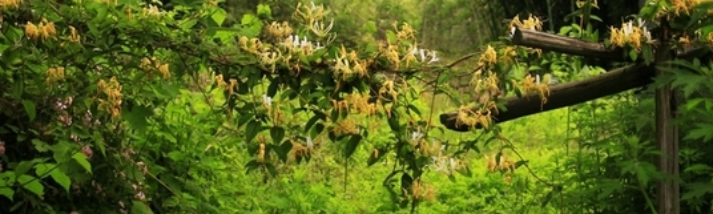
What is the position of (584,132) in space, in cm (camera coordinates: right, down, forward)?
(76, 8, 487)

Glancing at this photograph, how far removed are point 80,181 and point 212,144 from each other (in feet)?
3.76

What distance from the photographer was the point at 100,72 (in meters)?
4.00

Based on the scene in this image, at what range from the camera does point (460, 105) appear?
10.8 feet

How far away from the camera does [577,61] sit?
4551 millimetres

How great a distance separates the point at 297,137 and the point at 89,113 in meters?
1.09

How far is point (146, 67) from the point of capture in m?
3.51

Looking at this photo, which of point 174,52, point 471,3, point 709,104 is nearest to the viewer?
point 709,104

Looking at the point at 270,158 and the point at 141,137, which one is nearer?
the point at 270,158

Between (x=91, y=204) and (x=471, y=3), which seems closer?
(x=91, y=204)

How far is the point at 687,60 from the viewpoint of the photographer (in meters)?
3.28

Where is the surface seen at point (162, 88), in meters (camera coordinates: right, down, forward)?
(-0.50, -0.05, 3.80)

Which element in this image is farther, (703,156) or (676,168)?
(703,156)

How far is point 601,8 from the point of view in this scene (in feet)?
26.3

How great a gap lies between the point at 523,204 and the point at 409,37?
157 cm

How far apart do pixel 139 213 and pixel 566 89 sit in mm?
1394

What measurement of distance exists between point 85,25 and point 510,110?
103cm

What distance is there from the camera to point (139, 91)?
3.82 metres

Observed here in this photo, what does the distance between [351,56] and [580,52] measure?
20.0 inches

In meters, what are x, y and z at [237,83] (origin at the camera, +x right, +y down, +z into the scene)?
(-0.28, -0.06, 3.47)

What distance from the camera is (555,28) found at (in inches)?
311

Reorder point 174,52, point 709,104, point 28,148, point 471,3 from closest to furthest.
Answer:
point 709,104 → point 174,52 → point 28,148 → point 471,3

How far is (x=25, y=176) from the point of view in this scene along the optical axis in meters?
3.64
